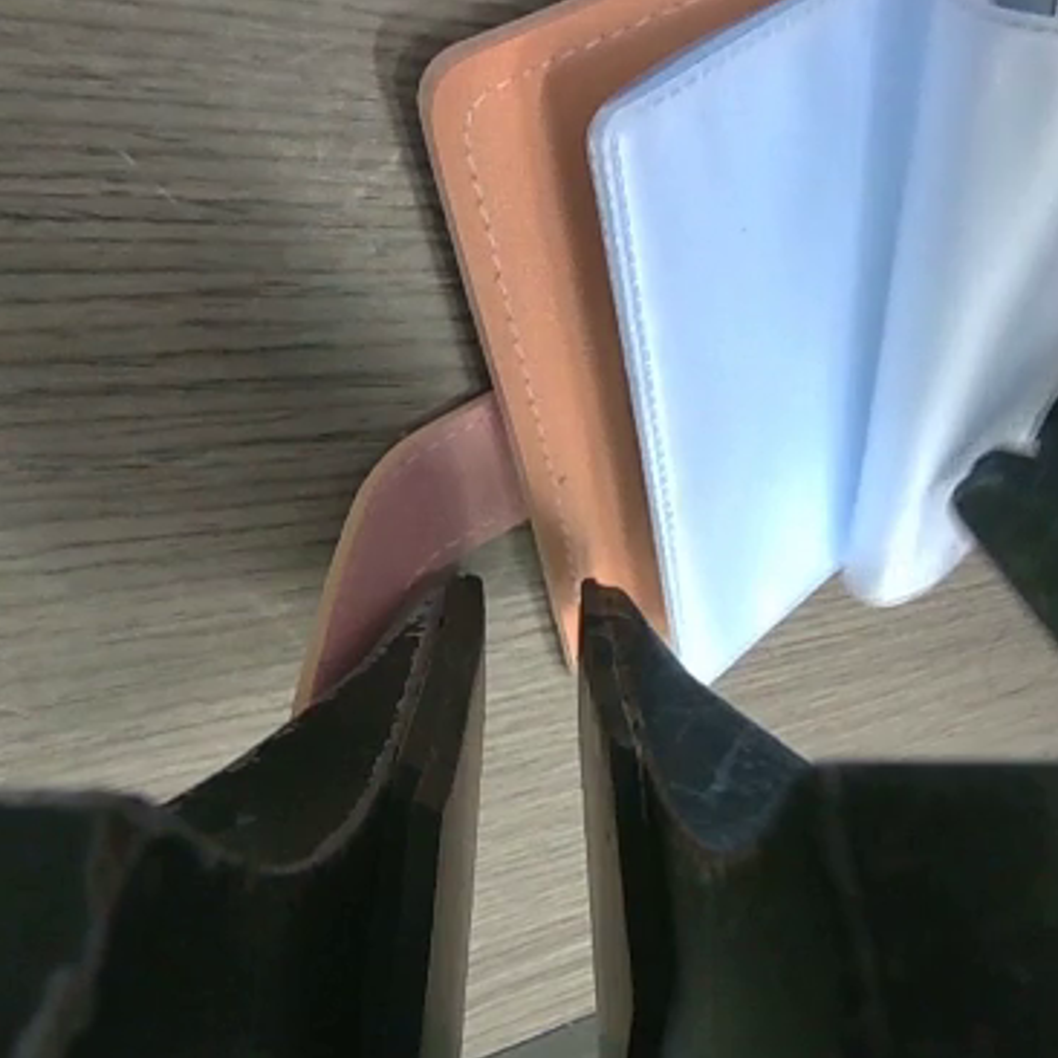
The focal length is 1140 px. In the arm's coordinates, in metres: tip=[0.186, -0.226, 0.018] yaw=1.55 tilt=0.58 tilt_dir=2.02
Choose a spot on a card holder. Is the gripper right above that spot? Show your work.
Card holder: at (868, 232)
Where the gripper would land: (502, 572)
Gap right in the picture ≈ 0.044 m
Gap up in the picture ≈ 0.045 m
Picture right, in the arm's axes = (cos(yaw), sin(yaw)) = (cos(1.55), sin(1.55)) = (0.021, 1.000)
Picture up, in the arm's axes = (-sin(yaw), cos(yaw)) = (-1.000, 0.021)
Move = gap right × picture right + gap up × picture up = 0.044 × (0.021, 1.000) + 0.045 × (-1.000, 0.021) = (-0.044, 0.045) m
Target = tip + move = (0.186, -0.226) + (-0.044, 0.045) = (0.142, -0.181) m
Distance to move = √((-0.044)² + 0.045²) = 0.063 m
Lined up (within 0.02 m)? 0.063 ≥ 0.02, so no
